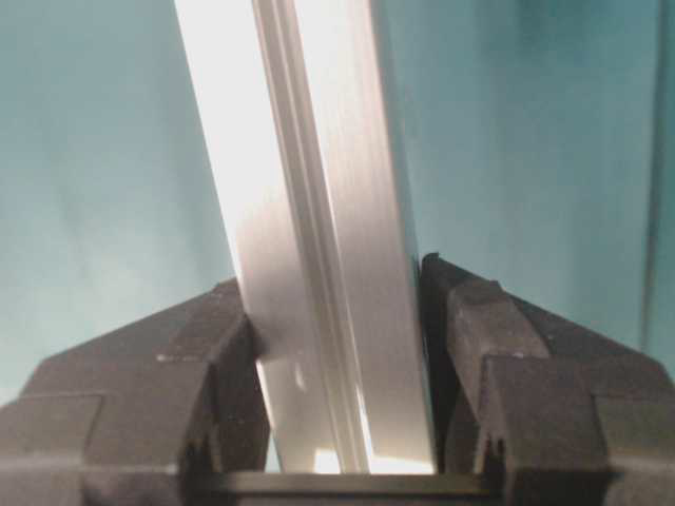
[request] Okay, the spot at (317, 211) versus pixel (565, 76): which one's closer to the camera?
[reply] spot at (317, 211)
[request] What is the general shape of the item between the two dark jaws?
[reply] Long and straight, like a bar
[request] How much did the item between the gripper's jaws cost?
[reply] Can't tell from the photo
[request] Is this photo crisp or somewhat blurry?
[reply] Somewhat blurry
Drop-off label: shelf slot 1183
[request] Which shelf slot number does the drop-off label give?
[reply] 1183
